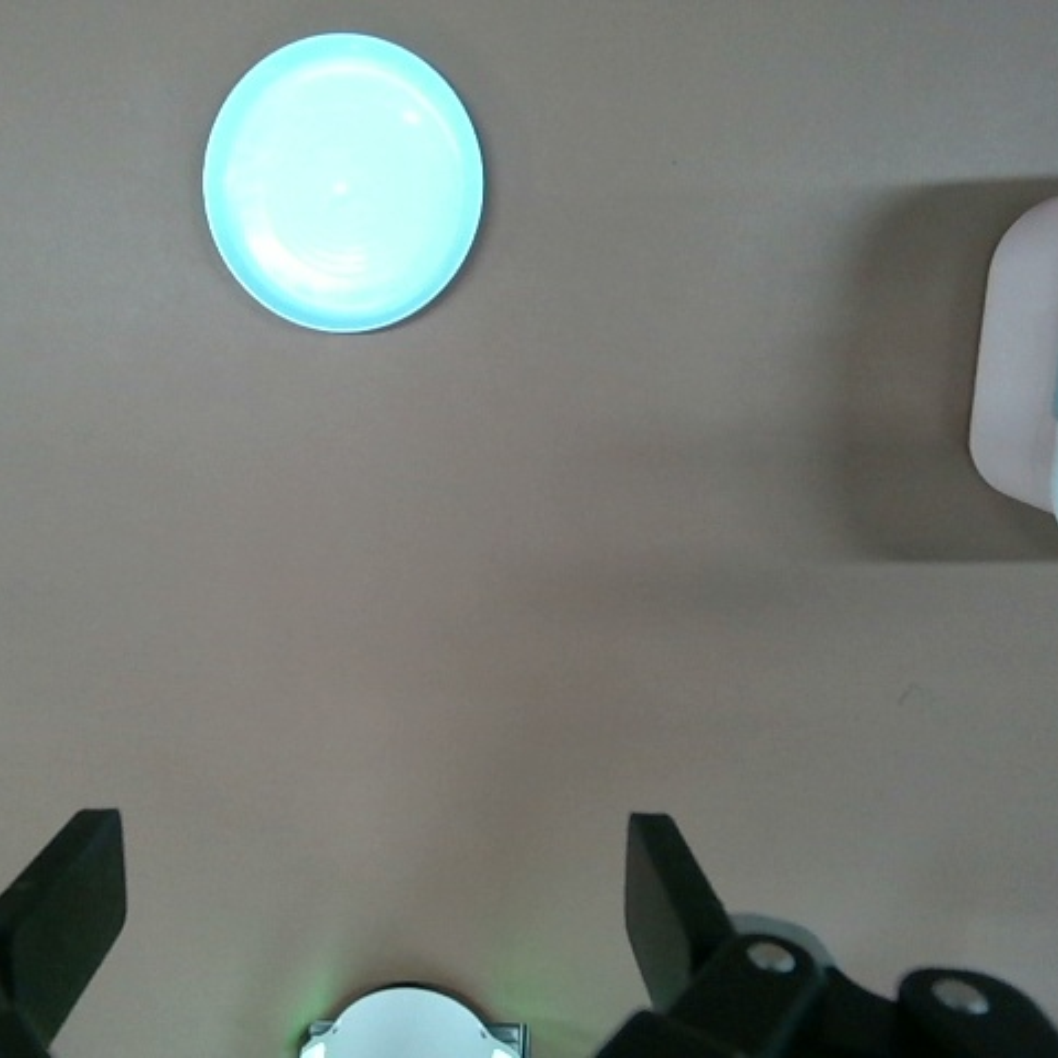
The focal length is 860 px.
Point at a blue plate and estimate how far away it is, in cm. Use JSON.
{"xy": [344, 170], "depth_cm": 56.9}
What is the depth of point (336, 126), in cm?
56.2
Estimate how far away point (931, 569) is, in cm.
61.4
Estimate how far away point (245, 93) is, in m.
0.55
